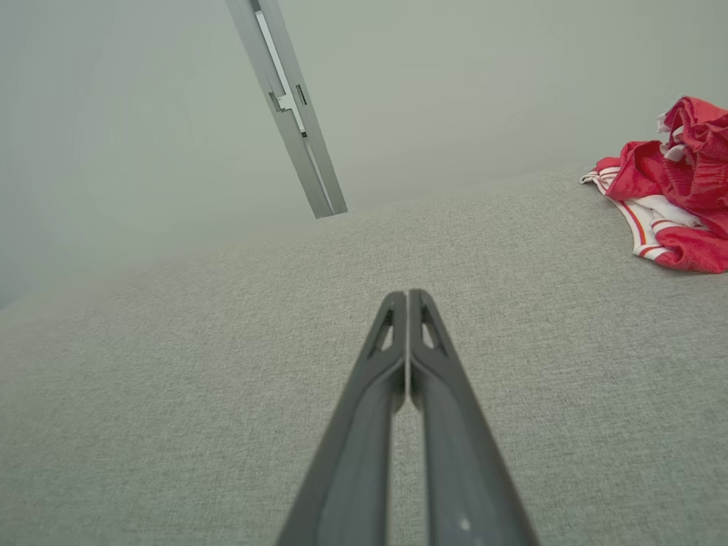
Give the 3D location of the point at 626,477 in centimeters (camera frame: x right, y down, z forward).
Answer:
(11.6, 9.1, 15.6)

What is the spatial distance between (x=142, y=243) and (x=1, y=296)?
0.499 meters

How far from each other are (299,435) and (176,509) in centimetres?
7.5

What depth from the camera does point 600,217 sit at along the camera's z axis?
310 mm

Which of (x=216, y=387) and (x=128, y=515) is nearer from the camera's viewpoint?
(x=128, y=515)

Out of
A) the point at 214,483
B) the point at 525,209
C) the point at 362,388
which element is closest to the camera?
the point at 362,388

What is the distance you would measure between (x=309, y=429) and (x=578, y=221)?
0.894 ft

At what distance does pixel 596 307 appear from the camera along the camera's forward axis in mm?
229

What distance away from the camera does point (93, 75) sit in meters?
0.723

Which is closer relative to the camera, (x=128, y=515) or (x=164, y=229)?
(x=128, y=515)

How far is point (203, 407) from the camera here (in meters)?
0.262

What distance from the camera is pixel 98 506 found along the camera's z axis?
0.228 meters

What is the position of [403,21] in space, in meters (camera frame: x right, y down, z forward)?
(0.067, -0.423, 0.620)

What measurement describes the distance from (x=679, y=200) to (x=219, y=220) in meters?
0.830

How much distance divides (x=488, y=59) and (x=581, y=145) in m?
0.249

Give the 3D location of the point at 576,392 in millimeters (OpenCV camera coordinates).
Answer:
(113, 64, 191)

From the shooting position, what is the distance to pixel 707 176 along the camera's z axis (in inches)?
8.72

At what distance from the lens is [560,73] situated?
0.634 meters

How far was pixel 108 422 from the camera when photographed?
278 millimetres

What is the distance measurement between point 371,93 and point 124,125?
1.625ft

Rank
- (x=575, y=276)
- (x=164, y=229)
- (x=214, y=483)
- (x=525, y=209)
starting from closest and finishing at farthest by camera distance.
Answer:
(x=214, y=483) < (x=575, y=276) < (x=525, y=209) < (x=164, y=229)

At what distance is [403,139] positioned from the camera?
729 millimetres

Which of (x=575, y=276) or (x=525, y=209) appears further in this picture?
(x=525, y=209)
